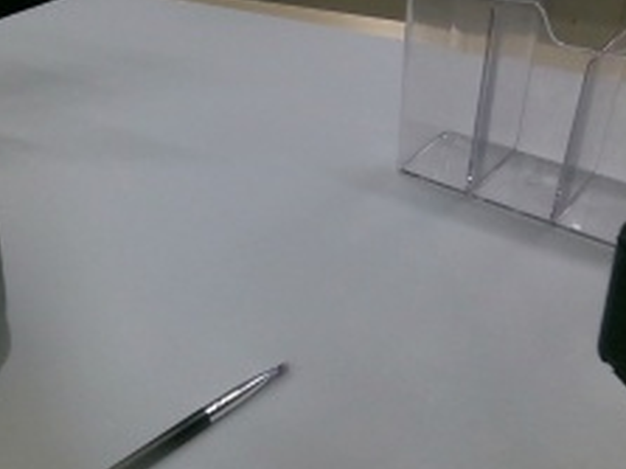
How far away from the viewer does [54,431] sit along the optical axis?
20.4cm

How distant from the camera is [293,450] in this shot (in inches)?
7.92

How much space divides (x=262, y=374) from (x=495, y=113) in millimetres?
157

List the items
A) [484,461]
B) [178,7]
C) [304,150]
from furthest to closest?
1. [178,7]
2. [304,150]
3. [484,461]

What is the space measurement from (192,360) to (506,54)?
0.182m

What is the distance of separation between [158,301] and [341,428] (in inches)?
3.76

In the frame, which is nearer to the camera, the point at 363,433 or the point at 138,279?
the point at 363,433

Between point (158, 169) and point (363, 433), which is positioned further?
point (158, 169)

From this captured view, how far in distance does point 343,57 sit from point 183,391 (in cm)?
32.6

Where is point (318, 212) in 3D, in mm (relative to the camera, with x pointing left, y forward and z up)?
(-2, 307, 12)

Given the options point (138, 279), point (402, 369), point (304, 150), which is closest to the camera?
point (402, 369)

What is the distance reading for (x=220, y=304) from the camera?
254 mm

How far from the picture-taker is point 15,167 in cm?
34.6

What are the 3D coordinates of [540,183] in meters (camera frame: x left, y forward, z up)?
(-0.101, 0.287, 0.023)

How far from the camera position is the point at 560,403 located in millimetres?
217

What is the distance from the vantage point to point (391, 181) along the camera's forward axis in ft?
1.078

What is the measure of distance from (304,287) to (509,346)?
0.270 feet

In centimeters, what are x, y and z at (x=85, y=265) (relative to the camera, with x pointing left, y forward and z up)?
(10.6, 27.4, -1.4)

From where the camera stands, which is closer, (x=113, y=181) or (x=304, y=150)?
(x=113, y=181)

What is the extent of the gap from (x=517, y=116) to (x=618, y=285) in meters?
0.202

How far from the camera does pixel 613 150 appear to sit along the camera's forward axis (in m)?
0.258

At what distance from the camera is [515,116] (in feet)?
0.910

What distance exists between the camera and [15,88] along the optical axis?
44.1cm
